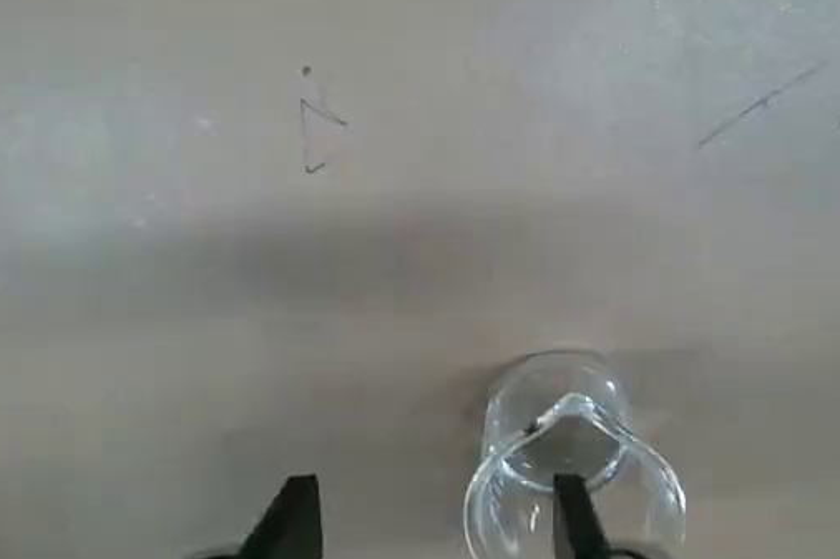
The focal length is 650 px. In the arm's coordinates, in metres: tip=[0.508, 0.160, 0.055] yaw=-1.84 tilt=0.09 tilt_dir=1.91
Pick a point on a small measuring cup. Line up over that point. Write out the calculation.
Small measuring cup: at (566, 452)
Where the gripper would land: (459, 419)
Gap right in the image ≈ 0.034 m
Gap up in the image ≈ -0.009 m
Image right, in the arm's axes = (cos(yaw), sin(yaw)) = (cos(-1.84), sin(-1.84)) = (-0.266, -0.964)
Image up, in the arm's axes = (-sin(yaw), cos(yaw)) = (0.964, -0.266)
Move = gap right × image right + gap up × image up = 0.034 × (-0.266, -0.964) + (-0.009) × (0.964, -0.266) = (-0.018, -0.030) m
Goal = tip + move = (0.508, 0.160) + (-0.018, -0.030) = (0.490, 0.130) m
Distance to move = √((-0.018)² + (-0.030)²) = 0.035 m
Already lined up (within 0.02 m)? 0.035 ≥ 0.02, so no
